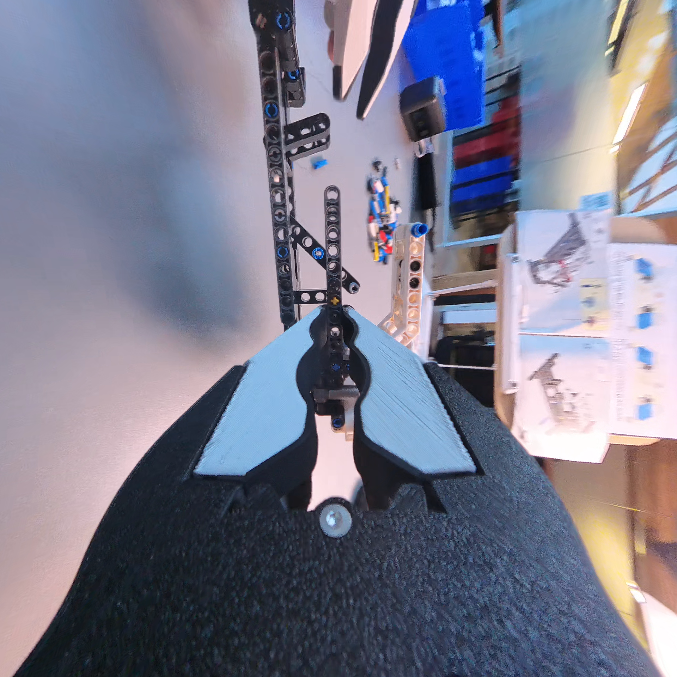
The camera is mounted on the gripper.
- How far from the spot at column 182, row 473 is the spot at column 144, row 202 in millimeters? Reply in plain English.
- Looks like 142 mm.
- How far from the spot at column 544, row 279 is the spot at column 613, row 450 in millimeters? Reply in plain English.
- Looks like 4395 mm.
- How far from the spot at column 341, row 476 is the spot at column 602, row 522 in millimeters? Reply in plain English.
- Looks like 4801 mm.
